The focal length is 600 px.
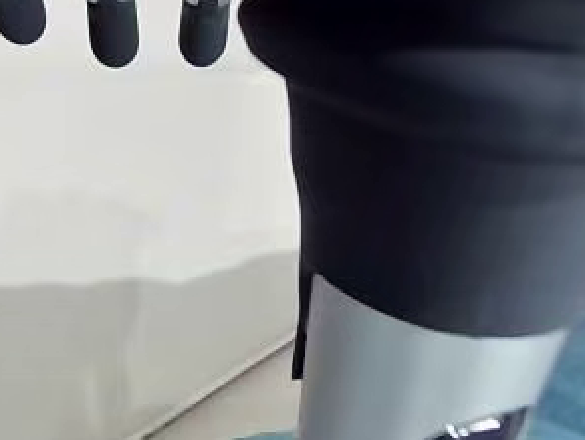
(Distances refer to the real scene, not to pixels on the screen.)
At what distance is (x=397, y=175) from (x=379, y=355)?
2.3 centimetres

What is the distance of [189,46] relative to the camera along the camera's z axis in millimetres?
169

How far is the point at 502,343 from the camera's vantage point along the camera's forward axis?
0.071 meters

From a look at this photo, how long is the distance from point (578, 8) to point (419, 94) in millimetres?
15

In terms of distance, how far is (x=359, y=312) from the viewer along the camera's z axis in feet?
0.244

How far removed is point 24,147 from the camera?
282 millimetres

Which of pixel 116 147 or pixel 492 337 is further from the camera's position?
pixel 116 147

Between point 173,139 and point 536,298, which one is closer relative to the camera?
point 536,298

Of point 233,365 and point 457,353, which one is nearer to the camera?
point 457,353

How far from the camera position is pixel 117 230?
0.326m

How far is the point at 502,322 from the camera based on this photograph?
0.070 metres

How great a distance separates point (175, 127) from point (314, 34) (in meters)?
0.310

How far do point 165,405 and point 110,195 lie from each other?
0.125 metres

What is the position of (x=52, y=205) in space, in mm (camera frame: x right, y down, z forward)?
(-122, -7, 295)

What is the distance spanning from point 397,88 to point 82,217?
278 millimetres

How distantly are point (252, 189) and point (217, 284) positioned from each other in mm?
71

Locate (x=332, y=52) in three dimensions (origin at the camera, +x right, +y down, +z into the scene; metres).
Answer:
(0.004, -0.017, 0.060)

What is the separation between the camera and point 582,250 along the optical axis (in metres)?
0.068

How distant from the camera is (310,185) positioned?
73 mm

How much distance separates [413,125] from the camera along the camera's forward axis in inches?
2.35

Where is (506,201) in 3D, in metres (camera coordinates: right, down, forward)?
(0.021, -0.002, 0.064)
